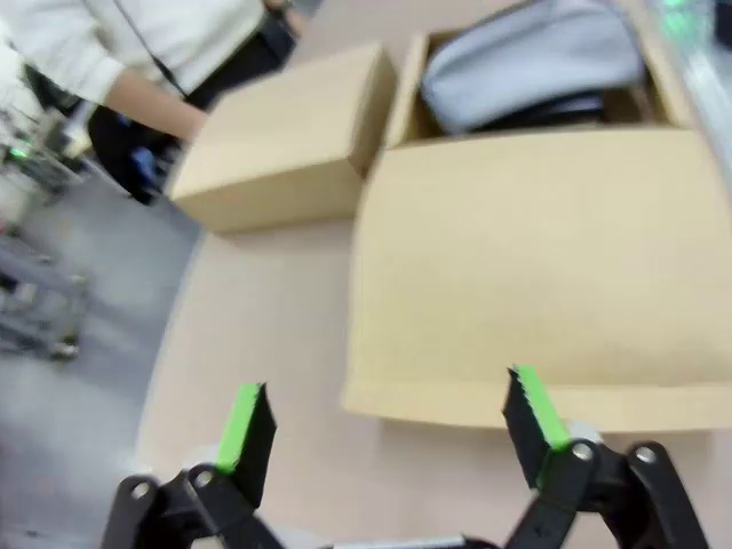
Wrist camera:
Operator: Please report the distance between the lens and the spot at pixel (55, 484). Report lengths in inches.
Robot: 72.4
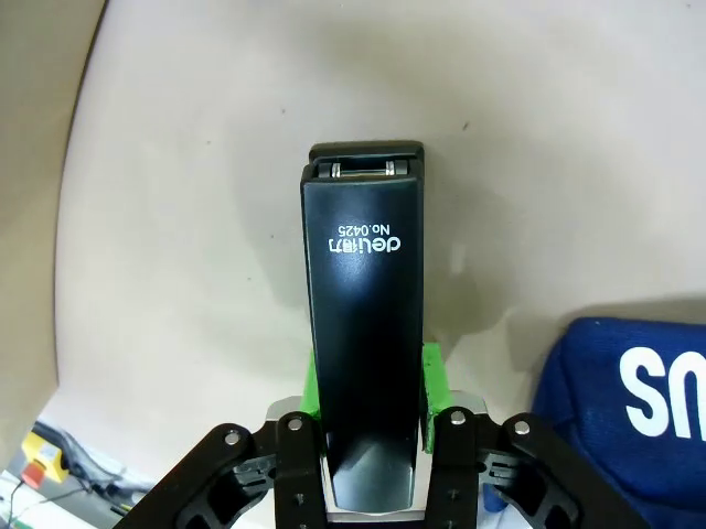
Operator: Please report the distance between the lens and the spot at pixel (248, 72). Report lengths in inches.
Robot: 4.1
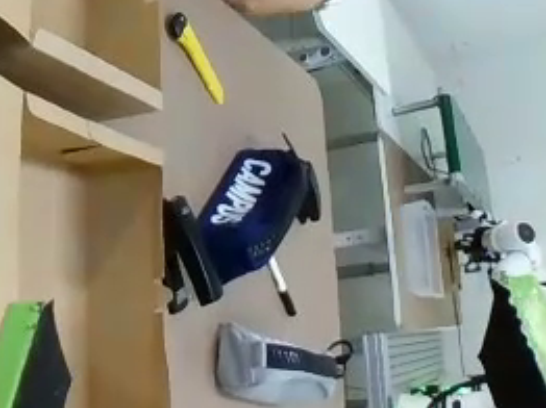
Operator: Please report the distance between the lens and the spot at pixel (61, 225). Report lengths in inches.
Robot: 24.9
